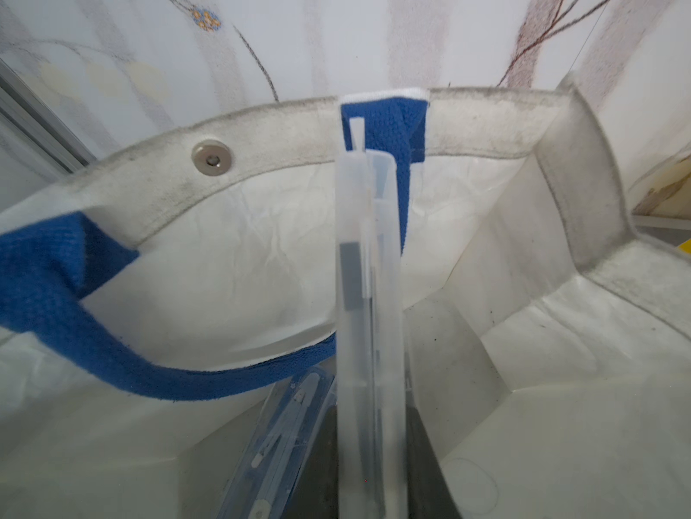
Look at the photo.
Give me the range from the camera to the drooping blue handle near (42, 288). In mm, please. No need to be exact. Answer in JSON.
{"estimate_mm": 96}
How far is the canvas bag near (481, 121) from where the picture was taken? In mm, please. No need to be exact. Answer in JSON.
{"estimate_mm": 122}
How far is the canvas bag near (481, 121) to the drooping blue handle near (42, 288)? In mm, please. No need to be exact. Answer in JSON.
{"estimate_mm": 166}
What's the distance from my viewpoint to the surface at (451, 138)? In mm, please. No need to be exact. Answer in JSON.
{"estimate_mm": 130}
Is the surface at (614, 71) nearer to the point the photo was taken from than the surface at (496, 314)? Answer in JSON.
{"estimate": false}
